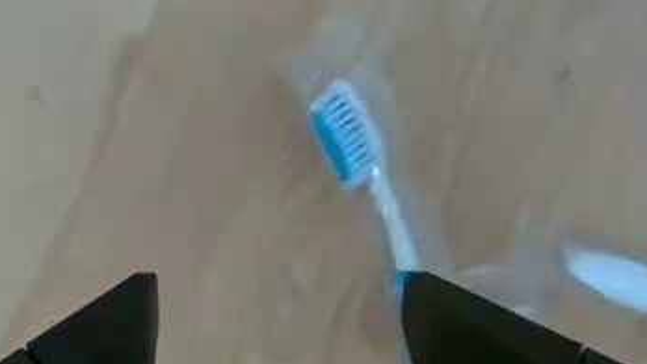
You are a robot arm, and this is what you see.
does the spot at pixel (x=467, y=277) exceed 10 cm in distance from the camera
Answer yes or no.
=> Yes
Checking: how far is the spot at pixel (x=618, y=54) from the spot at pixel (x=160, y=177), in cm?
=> 14 cm
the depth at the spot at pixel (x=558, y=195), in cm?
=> 20 cm
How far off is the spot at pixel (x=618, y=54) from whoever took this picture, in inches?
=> 8 in
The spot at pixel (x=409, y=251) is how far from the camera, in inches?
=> 8 in
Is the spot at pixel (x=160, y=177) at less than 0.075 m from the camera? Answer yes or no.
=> No
